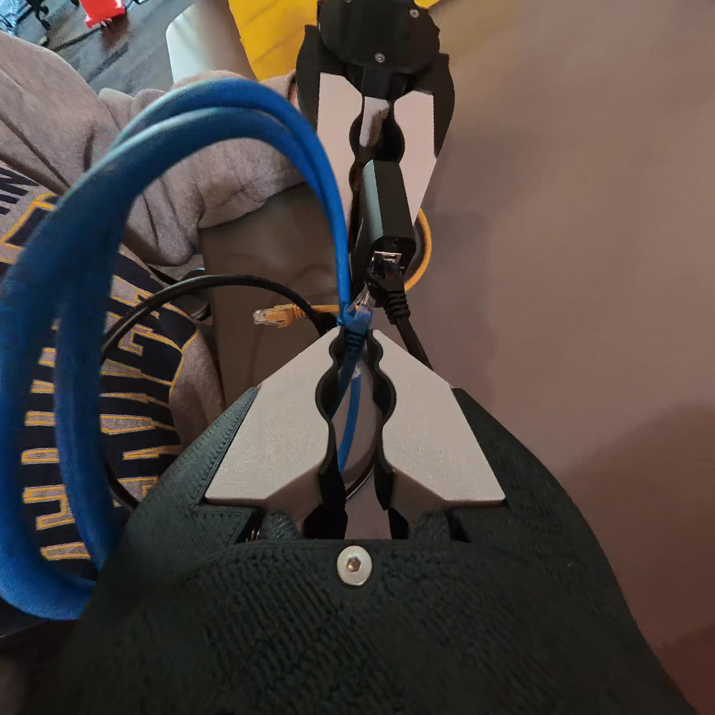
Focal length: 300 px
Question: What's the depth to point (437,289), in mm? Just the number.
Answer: 236

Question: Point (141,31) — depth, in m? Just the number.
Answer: 2.120

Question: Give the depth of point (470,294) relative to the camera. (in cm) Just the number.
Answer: 22.7

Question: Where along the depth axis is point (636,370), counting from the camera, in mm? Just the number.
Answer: 182

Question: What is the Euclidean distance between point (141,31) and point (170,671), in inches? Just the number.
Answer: 136.8

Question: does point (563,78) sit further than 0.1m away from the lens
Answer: yes

